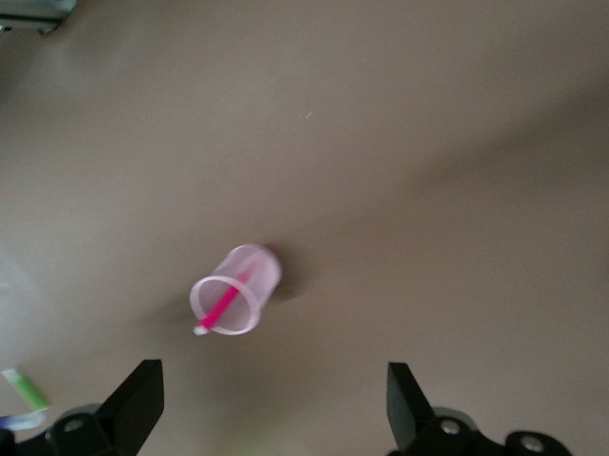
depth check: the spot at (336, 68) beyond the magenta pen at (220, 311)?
no
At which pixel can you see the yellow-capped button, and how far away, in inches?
I can't answer that: there isn't a yellow-capped button in the photo.
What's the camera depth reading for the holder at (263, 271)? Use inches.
That's 19.8 inches.
